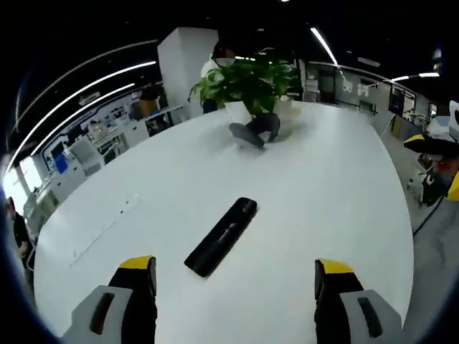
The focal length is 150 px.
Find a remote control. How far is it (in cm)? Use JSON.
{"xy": [221, 236], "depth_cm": 21.7}
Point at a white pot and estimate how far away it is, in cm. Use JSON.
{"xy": [240, 111], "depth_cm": 50.4}
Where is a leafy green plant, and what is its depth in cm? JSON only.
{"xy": [247, 76], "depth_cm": 39.0}
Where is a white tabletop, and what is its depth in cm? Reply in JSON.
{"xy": [323, 208], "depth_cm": 24.2}
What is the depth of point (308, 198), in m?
0.267
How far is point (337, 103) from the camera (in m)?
4.054
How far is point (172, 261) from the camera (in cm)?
19.8
